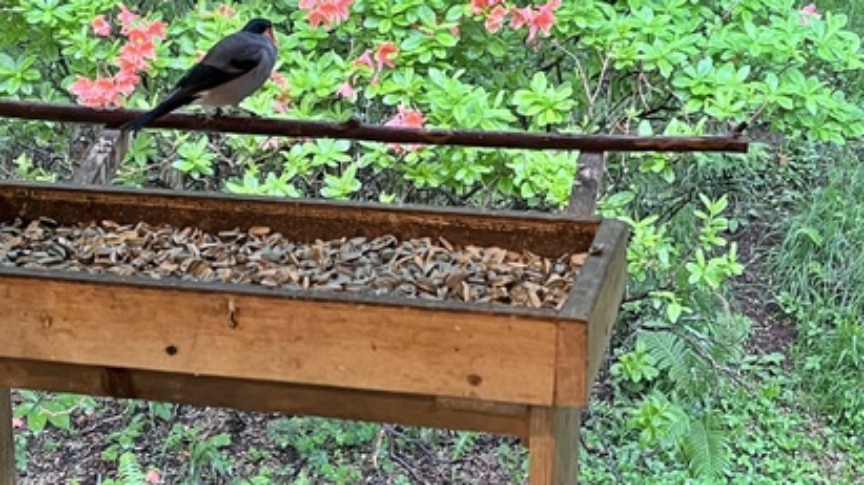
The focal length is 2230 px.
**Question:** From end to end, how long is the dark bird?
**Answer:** 0.5 ft

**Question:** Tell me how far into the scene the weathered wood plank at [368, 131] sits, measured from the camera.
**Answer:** 5.8 ft

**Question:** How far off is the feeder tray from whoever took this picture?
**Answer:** 5.2 ft

